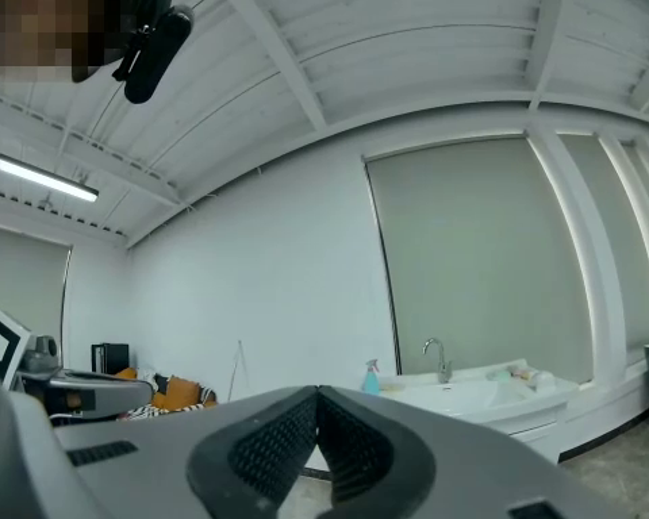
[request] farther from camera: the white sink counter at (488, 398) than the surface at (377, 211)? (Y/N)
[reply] N
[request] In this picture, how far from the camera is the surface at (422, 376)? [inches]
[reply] 38.9 inches
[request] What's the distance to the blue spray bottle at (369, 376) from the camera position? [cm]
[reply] 95.7 centimeters
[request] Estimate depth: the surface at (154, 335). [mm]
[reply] 1985 millimeters
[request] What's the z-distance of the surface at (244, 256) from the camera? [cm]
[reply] 170.4 centimeters
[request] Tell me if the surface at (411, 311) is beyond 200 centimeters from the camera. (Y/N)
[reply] N
